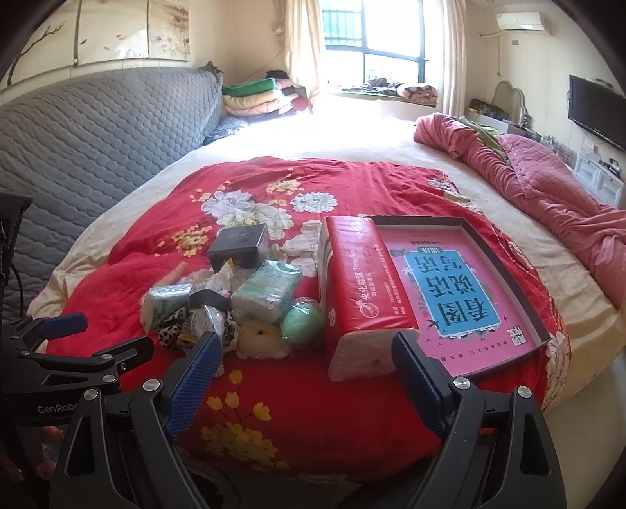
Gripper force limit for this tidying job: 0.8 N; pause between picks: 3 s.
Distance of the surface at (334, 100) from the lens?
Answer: The surface at (334, 100) sits about 237.4cm away.
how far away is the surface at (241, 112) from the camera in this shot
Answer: 161.5cm.
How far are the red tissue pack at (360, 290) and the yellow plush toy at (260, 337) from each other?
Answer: Around 11.3cm.
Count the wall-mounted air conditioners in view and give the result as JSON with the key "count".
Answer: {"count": 1}
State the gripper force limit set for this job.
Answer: 0.8 N
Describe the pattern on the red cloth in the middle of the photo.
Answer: It has a floral pattern with white and yellow flowers.
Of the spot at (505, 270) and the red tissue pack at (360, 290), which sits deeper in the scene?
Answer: The spot at (505, 270), by depth.
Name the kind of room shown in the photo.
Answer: A bedroom
